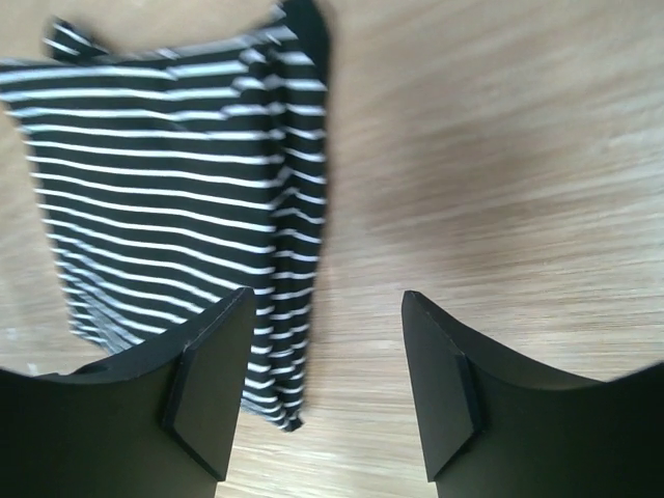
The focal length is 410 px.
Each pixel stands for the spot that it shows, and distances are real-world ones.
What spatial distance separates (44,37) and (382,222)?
0.250 meters

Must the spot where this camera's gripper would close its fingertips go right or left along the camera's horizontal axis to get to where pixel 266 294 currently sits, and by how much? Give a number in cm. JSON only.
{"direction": "left", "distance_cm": 2.9}

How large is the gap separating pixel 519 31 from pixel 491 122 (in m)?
0.029

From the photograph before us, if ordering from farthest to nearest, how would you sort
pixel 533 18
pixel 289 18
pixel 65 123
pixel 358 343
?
1. pixel 65 123
2. pixel 358 343
3. pixel 289 18
4. pixel 533 18

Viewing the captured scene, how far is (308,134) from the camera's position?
0.168 meters

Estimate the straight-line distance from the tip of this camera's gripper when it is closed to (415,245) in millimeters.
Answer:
47

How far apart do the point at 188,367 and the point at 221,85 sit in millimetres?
131

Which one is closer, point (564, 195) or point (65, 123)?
point (564, 195)

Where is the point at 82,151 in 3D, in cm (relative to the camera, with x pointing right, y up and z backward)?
(-14.0, 5.4, -22.5)

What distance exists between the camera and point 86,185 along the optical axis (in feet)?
0.764

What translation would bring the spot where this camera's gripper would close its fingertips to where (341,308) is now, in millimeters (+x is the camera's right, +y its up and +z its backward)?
(7, -11, -50)

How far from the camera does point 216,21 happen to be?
18.8 centimetres

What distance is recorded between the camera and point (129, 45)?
0.220 m

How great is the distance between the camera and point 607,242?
0.137 meters

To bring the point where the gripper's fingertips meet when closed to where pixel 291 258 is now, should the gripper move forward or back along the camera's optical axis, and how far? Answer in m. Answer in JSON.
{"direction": "forward", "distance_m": 0.041}

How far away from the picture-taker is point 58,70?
0.208 meters

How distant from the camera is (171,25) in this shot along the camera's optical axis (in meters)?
0.201

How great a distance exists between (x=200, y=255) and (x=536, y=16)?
0.172m

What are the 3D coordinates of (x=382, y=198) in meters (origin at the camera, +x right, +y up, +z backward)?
(0.021, 0.021, -0.173)

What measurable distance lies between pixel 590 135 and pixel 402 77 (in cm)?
6.8

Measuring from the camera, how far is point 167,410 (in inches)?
2.84

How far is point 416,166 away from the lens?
161mm

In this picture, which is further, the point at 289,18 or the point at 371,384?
the point at 371,384

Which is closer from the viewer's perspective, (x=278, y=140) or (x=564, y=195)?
(x=564, y=195)

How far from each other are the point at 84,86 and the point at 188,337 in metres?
0.181

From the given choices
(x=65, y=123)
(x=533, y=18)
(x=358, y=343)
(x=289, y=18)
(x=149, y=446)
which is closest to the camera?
(x=149, y=446)

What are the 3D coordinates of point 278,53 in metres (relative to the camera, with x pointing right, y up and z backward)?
(-0.021, 0.075, -0.156)
